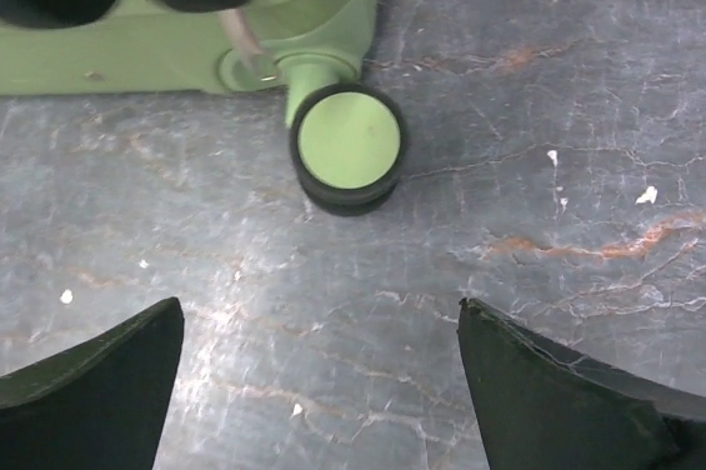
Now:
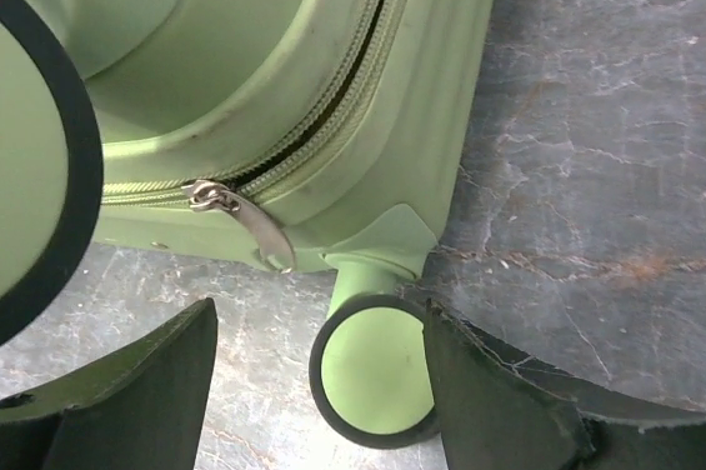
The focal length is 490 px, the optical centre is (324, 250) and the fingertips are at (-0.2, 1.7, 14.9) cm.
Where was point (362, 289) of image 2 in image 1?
[320, 86]
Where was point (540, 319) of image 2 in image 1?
[448, 106]
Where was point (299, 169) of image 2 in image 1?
out of view
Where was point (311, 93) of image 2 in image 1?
out of view
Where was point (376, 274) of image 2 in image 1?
[329, 73]
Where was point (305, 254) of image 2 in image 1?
[269, 55]
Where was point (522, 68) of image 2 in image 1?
out of view
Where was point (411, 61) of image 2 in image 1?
out of view
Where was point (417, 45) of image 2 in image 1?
out of view
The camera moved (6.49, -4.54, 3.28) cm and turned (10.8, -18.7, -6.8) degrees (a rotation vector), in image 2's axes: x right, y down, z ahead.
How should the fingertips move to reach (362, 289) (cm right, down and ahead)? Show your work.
Match in image 1: (320, 86)
Lens distortion: small
Without the rotation = (320, 86) rotated by (-10.8, 18.7, 6.8) degrees = (497, 188)
Disparity in x = 497 - 362 = 135 px
Pixels from centre = 497 - 324 = 173 px
Depth = (focal length · move right - pixels from centre · move ahead) / disparity = (490 · 6.49 - 173 · 3.28) / 135 = (3180.1 - 567.44) / 135 = 2612.66 / 135 = 19.4 cm
Right of the camera = (x - centre x) · depth / focal length = (362 - 324) · 19.4 / 490 = 1.5 cm
Down from the camera = (y - centre y) · depth / focal length = (289 - 250) · 19.4 / 490 = 1.5 cm
From the fingertips = (right, down, depth) - fingertips = (1.5, 1.5, 19.4) - (-0.2, 1.7, 14.9) = (1.7, -0.2, 4.5) cm
Between the fingers? no
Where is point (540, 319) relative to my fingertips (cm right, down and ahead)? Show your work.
Match in image 1: (448, 106)
Lens distortion: small
Without the rotation = (448, 106) rotated by (-10.8, 18.7, 6.8) degrees = (646, 216)
Disparity in x = 646 - 540 = 106 px
Pixels from centre = 646 - 324 = 322 px
Depth = (focal length · move right - pixels from centre · move ahead) / disparity = (490 · 6.49 - 322 · 3.28) / 106 = (3180.1 - 1056.16) / 106 = 2123.94 / 106 = 20.0 cm
Right of the camera = (x - centre x) · depth / focal length = (540 - 324) · 20.0 / 490 = 8.8 cm
Down from the camera = (y - centre y) · depth / focal length = (319 - 250) · 20.0 / 490 = 2.8 cm
From the fingertips = (right, down, depth) - fingertips = (8.8, 2.8, 20.0) - (-0.2, 1.7, 14.9) = (9.0, 1.1, 5.1) cm
Between the fingers? no
